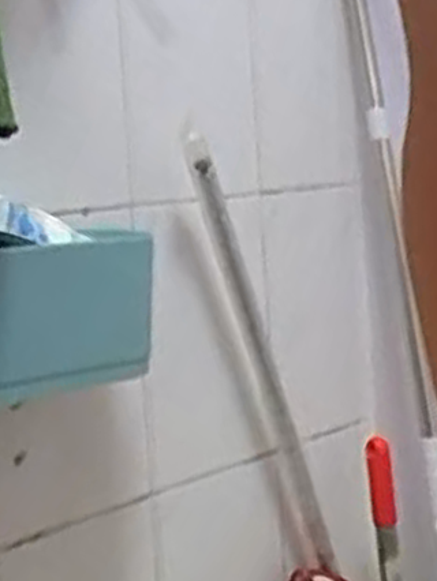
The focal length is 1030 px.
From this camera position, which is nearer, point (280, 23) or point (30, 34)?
point (30, 34)

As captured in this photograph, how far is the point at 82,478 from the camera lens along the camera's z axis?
103.1 cm

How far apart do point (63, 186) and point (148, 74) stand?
0.173 m

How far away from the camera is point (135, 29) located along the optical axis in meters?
1.062

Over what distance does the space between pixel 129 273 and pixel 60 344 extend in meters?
0.097

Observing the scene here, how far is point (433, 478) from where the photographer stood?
1217 millimetres

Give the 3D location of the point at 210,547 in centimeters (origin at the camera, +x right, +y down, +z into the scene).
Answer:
(-1.0, 28.5, 117.1)

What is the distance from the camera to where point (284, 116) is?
1249 mm

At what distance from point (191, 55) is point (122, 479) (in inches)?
18.34

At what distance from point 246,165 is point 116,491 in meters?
0.404

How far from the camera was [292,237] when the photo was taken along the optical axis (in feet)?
4.164

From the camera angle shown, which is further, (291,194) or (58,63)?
(291,194)

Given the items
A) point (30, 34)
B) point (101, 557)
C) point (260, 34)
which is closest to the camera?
point (30, 34)

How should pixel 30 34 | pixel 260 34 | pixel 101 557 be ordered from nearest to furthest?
pixel 30 34, pixel 101 557, pixel 260 34

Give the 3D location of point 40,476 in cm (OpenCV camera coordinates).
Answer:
(-17.1, 17.8, 98.9)

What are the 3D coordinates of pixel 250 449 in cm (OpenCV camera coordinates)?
(3.6, 18.4, 121.8)

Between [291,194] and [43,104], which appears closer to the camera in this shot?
[43,104]

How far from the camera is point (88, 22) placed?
1005mm

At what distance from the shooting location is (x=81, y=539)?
1.032m

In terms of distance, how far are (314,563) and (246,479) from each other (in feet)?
0.424

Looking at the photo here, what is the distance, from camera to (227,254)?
3.724 feet

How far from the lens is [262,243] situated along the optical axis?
1.233 metres

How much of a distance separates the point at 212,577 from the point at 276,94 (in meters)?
0.564
